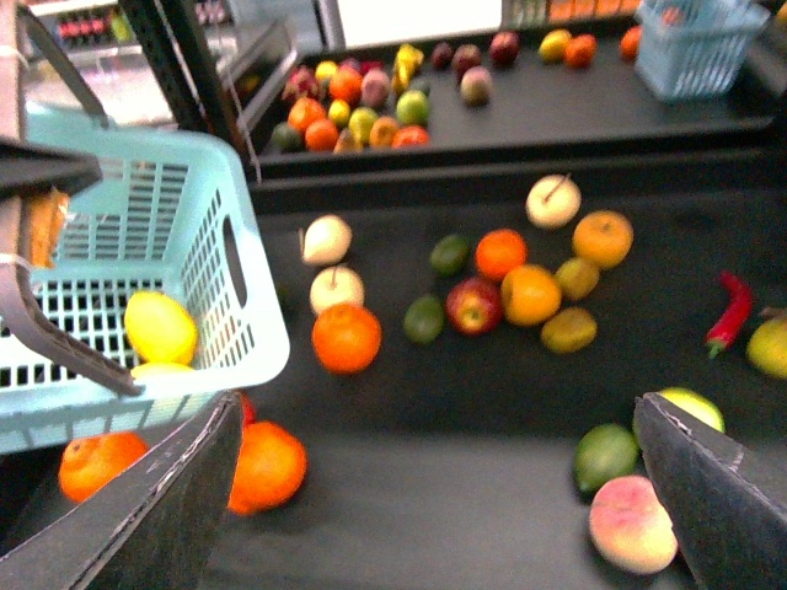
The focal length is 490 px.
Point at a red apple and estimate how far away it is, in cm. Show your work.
Location: (474, 304)
Opposite edges: (447, 315), (500, 297)
Size in pixels = √((500 - 447)² + (315 - 297)²) = 56 px
Real size ≈ 7.9 cm
Depth = focal length · real size / size in pixels = 490 · 7.9 / 56 = 69.1 cm
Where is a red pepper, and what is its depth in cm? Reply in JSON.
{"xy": [722, 334], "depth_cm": 59.3}
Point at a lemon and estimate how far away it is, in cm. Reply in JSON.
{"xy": [162, 334], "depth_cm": 53.3}
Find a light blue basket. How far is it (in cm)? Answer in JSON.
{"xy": [160, 224], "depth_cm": 60.8}
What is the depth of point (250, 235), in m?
0.471
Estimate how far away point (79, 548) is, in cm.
6.1
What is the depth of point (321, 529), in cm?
52.9
